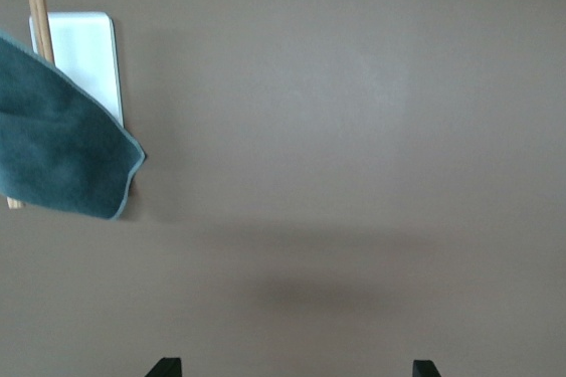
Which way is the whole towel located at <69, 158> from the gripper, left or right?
left
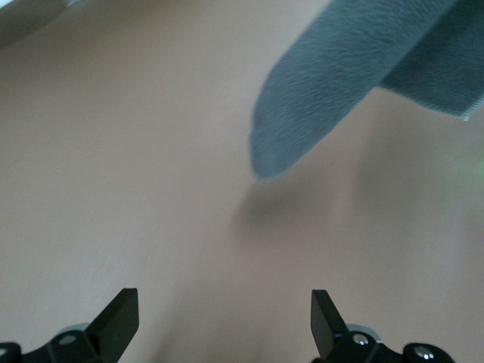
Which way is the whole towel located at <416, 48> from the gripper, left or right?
right
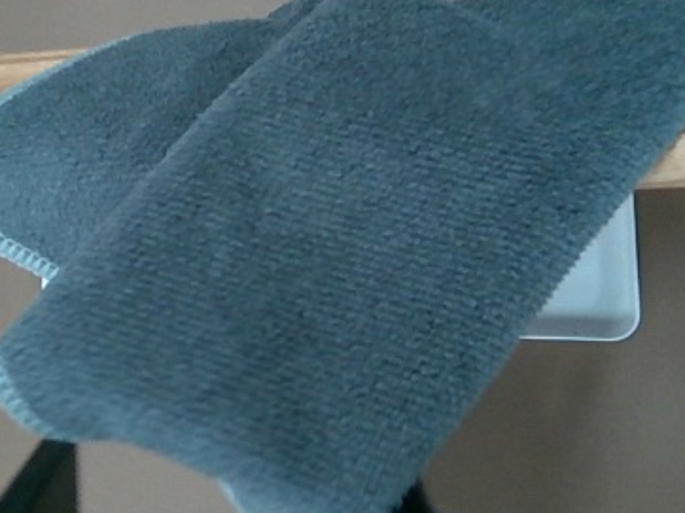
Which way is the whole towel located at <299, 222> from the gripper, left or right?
right
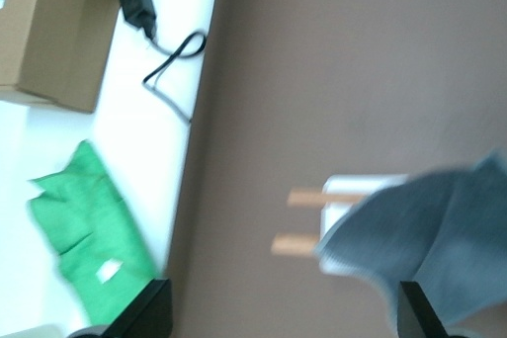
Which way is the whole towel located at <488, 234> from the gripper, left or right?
right
